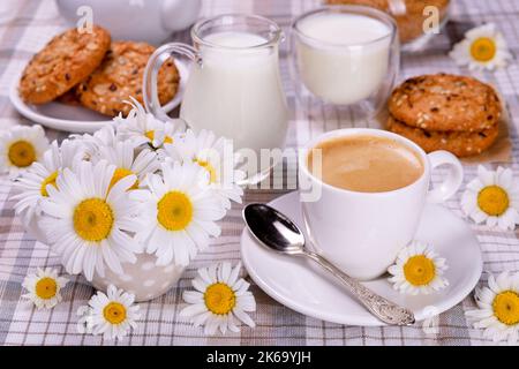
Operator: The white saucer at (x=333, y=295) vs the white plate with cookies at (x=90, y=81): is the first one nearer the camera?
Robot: yes
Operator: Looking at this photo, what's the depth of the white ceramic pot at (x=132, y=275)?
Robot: 69.1cm
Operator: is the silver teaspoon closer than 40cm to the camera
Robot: no
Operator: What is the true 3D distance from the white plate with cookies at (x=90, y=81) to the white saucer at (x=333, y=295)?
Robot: 32.7cm
